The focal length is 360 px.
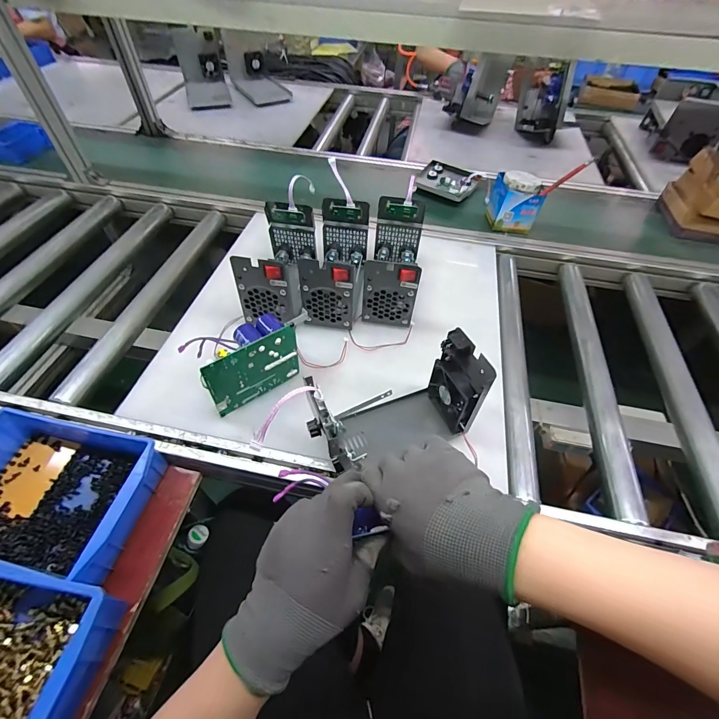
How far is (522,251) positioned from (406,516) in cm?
80.0

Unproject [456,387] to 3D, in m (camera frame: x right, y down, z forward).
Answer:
(0.135, 0.038, 0.501)

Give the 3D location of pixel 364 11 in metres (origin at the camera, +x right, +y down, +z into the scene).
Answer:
(0.010, -0.674, 0.696)

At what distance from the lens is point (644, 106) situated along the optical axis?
1.435 m

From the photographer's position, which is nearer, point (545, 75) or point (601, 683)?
point (601, 683)

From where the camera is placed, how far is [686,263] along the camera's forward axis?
84.0 cm

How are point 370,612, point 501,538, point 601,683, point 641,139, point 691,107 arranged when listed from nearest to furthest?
point 501,538
point 601,683
point 370,612
point 691,107
point 641,139

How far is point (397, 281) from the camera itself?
0.598 m

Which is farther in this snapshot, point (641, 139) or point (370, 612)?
point (641, 139)

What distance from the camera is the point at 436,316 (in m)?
0.707

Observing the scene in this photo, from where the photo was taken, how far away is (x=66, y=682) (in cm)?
33.6

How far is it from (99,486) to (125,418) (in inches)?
3.97

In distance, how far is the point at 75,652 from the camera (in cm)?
34.3

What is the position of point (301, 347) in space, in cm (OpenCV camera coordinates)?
(-10.1, -2.1, 63.0)

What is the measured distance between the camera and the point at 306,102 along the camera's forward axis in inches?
54.41

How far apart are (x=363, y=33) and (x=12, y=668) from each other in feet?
3.727

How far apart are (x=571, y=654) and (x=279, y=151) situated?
4.929 ft

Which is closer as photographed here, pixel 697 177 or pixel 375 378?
pixel 375 378

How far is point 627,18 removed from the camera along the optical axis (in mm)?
557

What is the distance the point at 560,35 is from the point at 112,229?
113.3 centimetres

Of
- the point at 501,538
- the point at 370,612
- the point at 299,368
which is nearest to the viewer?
the point at 501,538

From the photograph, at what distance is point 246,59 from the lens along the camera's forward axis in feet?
4.670

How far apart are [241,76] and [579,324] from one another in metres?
1.595
